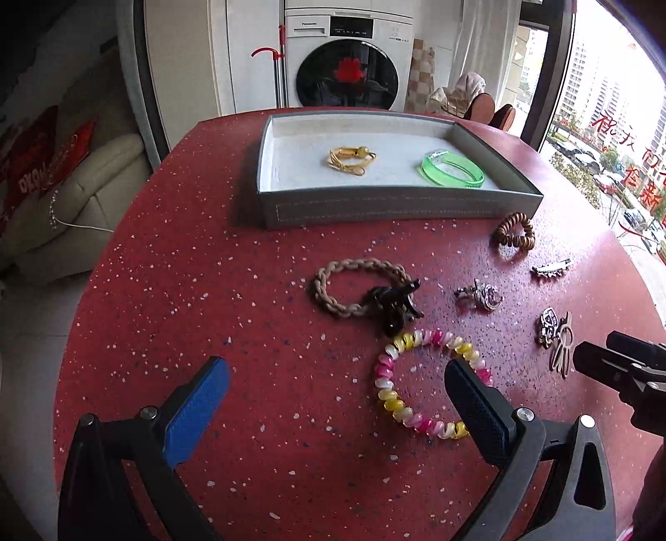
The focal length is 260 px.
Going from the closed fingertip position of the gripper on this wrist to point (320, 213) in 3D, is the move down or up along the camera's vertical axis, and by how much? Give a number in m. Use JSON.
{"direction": "up", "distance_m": 0.089}

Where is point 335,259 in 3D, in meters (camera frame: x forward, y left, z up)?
(0.182, 0.000, 0.018)

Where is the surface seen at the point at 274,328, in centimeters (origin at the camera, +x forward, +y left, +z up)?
(14.9, 3.7, -2.6)

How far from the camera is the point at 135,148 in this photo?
0.716 metres

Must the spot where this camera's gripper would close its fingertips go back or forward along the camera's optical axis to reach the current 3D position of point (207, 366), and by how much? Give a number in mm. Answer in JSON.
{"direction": "back", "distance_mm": 36}

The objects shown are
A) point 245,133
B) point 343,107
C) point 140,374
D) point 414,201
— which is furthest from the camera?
point 343,107

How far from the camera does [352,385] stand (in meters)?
0.130

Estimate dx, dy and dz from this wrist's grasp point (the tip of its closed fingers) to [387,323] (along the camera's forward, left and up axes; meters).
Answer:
(0.013, -0.030, 0.012)

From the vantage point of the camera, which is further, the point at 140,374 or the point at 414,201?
the point at 414,201

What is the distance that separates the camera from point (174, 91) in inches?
24.76

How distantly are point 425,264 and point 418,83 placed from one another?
1401 mm

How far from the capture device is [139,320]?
14.6cm

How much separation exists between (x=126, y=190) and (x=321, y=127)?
951mm

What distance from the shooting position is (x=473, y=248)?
19.6cm

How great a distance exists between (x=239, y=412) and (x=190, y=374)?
3.9cm

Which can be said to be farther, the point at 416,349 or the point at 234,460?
the point at 416,349

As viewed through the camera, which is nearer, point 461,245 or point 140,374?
point 140,374

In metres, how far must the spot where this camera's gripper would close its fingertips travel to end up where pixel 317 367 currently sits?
0.015

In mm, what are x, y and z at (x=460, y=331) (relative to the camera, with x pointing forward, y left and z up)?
(150, -80, -30)

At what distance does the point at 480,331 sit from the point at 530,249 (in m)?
0.117

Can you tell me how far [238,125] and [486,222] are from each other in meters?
0.416

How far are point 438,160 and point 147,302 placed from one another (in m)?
0.335

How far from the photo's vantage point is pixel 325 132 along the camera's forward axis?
320 mm

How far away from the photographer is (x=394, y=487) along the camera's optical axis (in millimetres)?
96

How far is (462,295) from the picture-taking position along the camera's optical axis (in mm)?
167

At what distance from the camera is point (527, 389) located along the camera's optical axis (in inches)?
4.86

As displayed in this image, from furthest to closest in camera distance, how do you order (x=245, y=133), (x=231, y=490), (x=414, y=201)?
(x=245, y=133), (x=414, y=201), (x=231, y=490)
